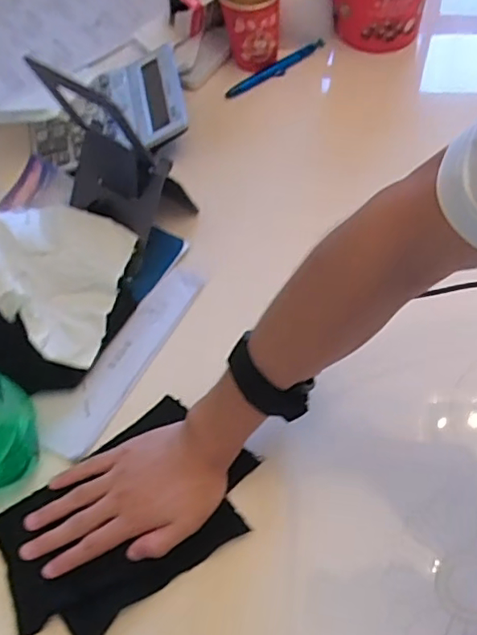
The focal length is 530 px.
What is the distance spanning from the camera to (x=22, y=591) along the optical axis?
16.09 inches

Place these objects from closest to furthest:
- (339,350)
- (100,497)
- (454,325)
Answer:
(339,350), (100,497), (454,325)

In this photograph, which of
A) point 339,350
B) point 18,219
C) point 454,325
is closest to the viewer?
point 339,350

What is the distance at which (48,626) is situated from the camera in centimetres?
40.0

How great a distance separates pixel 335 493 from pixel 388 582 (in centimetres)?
8.2

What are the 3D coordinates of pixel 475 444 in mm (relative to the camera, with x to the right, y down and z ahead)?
(209, 114, 435)

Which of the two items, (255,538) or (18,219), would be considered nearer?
(255,538)

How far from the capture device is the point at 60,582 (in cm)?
40.9

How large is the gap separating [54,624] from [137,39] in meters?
0.644

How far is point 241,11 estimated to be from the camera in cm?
64.2

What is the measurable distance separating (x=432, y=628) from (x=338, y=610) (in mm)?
73

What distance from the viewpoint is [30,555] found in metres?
0.419

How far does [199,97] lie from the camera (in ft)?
2.264

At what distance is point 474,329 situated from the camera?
0.478 meters

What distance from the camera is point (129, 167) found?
54.6 cm

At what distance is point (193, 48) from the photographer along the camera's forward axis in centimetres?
71.0

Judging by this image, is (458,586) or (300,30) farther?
(300,30)

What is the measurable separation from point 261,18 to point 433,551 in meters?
0.589

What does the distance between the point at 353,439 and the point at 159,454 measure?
165 millimetres

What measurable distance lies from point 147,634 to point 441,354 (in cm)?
33.7

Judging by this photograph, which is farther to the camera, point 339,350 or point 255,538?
point 255,538

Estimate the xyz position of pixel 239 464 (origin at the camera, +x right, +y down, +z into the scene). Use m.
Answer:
(0.002, 0.127, 0.442)

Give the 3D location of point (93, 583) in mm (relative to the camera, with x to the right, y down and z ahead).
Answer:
(-109, 207, 407)
